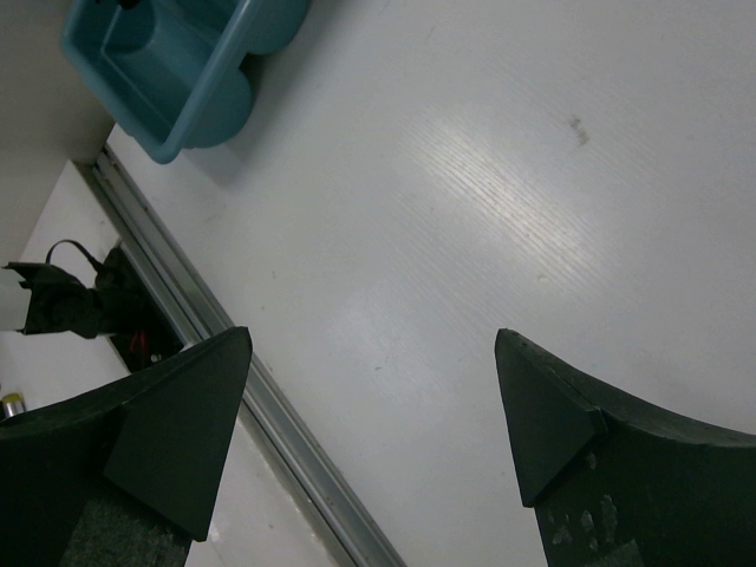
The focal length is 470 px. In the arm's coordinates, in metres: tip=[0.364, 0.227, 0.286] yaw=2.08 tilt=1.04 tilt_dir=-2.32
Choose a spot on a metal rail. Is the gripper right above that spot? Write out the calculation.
Metal rail: at (284, 437)
Spot straight below the gripper: (534, 328)
Offset right in the picture: about -0.270 m
Offset up in the picture: about -0.122 m
Picture right, in the arm's axes = (cos(yaw), sin(yaw)) = (cos(2.08), sin(2.08)) = (-0.487, 0.873)
Picture up, in the arm's axes = (-sin(yaw), cos(yaw)) = (-0.873, -0.487)
Move = offset right * picture right + offset up * picture up = -0.270 * (-0.487, 0.873) + (-0.122) * (-0.873, -0.487) = (0.238, -0.176) m
Target = tip + move = (0.364, 0.227) + (0.238, -0.176) = (0.602, 0.051) m
Length of the move = sqrt(0.238^2 + (-0.176)^2) = 0.296 m
Lined up (within 0.02 m)? 0.296 >= 0.02, so no
